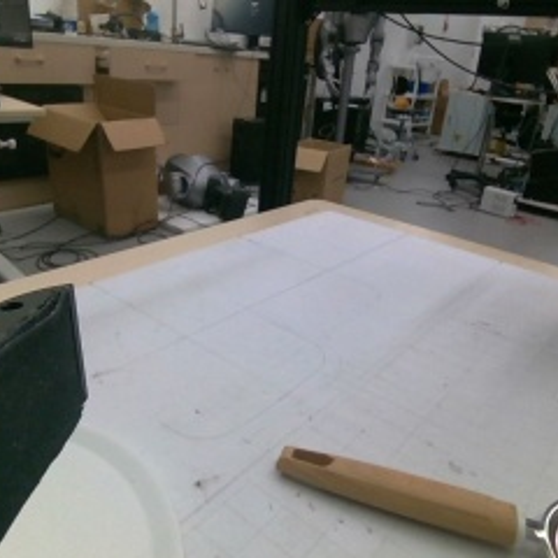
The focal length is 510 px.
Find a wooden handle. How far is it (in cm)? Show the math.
Position in the image: (445, 505)
Opposite edges: (282, 455), (519, 529)
Apparent size = √((519 − 282)² + (529 − 455)²) = 248 px
Physical size ≈ 12.0 cm
Distance from the camera = focal length × physical size ÷ apparent size = 510 × 12.0 ÷ 248 = 24.7 cm
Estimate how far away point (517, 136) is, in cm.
414.3
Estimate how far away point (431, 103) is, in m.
4.878
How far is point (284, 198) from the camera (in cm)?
160.6
